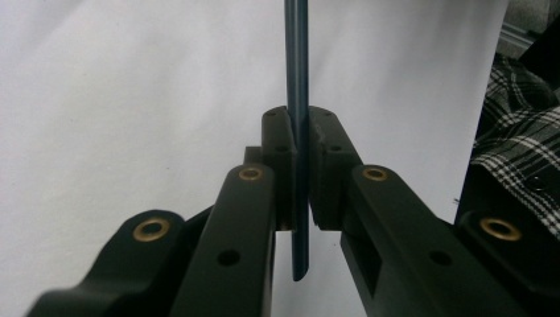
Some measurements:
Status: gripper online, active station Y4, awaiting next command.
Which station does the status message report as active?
Station Y4
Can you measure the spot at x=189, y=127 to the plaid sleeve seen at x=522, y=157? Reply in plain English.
It comes to 22.0 centimeters.
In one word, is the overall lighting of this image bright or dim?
Dim
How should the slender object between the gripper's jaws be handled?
It should be held firmly but gently, so that it neither slips nor bends.
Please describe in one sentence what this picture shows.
A dark robotic gripper holds a slender blue rod-like object above a plain white surface, with black-and-white plaid fabric visible at the right.
